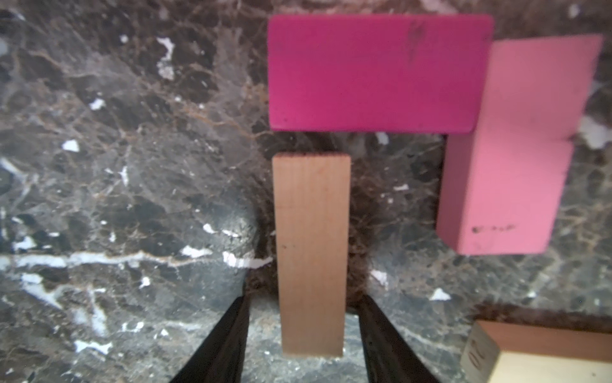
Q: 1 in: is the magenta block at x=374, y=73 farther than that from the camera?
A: Yes
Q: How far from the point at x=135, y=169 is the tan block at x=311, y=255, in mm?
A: 75 mm
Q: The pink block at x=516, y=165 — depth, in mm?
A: 65 mm
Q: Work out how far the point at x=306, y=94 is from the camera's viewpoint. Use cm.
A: 6.2 cm
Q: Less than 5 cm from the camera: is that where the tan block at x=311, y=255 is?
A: No
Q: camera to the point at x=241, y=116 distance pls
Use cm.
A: 7.8 cm
